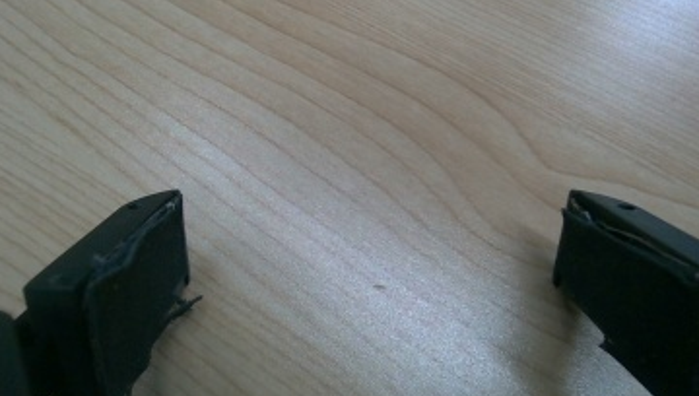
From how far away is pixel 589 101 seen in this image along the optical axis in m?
0.127

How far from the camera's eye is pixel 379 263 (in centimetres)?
10.4

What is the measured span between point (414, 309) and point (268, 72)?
0.082 meters

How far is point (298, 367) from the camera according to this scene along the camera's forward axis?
0.306 ft

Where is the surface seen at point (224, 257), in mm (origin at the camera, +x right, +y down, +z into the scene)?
(-31, 15, 103)

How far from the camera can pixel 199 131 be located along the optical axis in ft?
0.391

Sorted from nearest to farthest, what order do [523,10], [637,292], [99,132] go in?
[637,292]
[99,132]
[523,10]

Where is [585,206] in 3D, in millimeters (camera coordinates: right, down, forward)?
(45, 2, 83)

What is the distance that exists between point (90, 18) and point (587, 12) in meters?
0.169

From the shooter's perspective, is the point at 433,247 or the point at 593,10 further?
the point at 593,10

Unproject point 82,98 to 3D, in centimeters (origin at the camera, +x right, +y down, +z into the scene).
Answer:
(-8.1, -3.0, 12.3)

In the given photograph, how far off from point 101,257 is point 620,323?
0.084 metres

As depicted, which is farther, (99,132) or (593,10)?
(593,10)

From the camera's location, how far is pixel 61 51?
5.16 inches

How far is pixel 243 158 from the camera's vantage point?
0.116m

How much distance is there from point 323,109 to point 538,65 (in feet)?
0.228

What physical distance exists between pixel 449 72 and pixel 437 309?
2.85 inches

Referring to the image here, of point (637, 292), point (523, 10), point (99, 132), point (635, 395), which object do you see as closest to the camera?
point (637, 292)

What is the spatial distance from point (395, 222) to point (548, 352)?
0.147 ft

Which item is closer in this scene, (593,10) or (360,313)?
(360,313)

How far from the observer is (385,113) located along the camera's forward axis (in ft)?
0.404

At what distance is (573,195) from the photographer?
0.086m

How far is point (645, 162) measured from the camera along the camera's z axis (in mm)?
118
